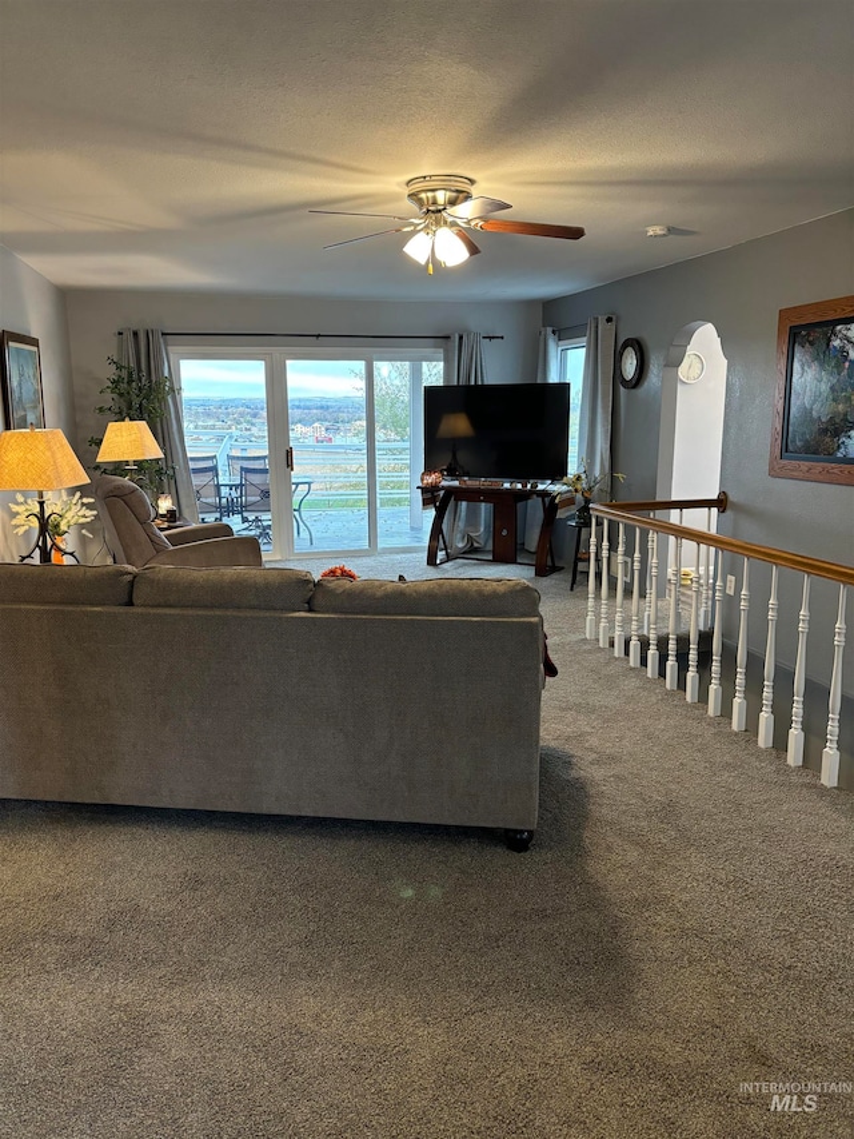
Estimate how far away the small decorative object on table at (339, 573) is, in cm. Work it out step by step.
Endpoints: (320, 575), (358, 576)
True size: about 17.2 cm
Size in the image = sqrt((358 - 320)^2 + (576 - 575)^2) = 38 px
Focal length: about 830 px
Depth = focal length * true size / size in the image = 830 * 17.2 / 38 = 375.7 cm
